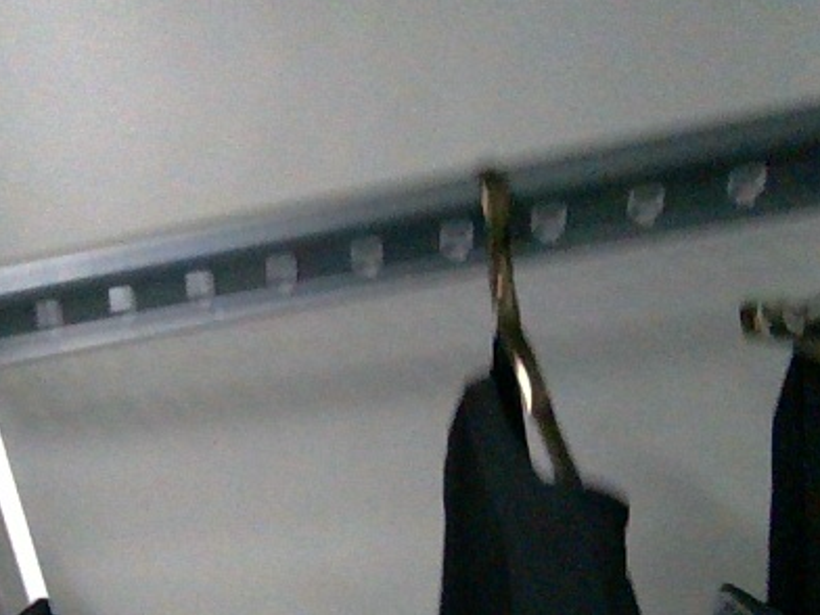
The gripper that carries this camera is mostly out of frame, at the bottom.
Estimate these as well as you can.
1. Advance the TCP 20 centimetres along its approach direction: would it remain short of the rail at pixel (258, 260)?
Yes.
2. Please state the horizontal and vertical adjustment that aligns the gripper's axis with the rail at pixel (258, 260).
Left by 33 millimetres, down by 94 millimetres.
